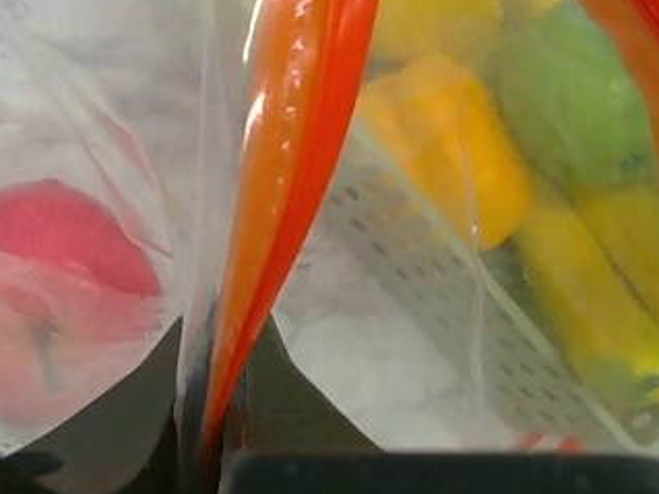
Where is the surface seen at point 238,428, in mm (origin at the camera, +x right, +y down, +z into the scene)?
(-10, 19, 86)

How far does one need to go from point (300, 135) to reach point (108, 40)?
28.3 centimetres

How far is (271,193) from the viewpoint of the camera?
0.286 ft

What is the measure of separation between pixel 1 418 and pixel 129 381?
233 mm

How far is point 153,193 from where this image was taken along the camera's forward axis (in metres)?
0.333

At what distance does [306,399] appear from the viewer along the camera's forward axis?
0.310 ft

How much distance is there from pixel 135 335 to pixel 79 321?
2.2 cm

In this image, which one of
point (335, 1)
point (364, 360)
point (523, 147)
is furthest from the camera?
point (364, 360)

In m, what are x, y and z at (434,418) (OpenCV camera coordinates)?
(0.049, 0.080, 0.389)

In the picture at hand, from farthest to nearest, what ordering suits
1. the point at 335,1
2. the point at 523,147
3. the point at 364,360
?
the point at 364,360 → the point at 523,147 → the point at 335,1

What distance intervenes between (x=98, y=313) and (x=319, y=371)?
109mm

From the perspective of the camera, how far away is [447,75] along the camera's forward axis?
0.326m

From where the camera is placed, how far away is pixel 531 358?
348 millimetres

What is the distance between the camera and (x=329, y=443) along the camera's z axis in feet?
0.267

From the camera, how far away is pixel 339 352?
0.373m

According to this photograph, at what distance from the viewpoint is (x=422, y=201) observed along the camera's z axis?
1.044 feet

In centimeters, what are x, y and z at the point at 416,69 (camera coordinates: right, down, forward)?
(3.4, -7.2, 32.7)

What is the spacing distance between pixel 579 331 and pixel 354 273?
0.345 feet

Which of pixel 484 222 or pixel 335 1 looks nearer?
pixel 335 1

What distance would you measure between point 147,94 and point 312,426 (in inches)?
11.21

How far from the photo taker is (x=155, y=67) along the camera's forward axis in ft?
1.147

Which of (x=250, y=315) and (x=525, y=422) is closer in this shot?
(x=250, y=315)
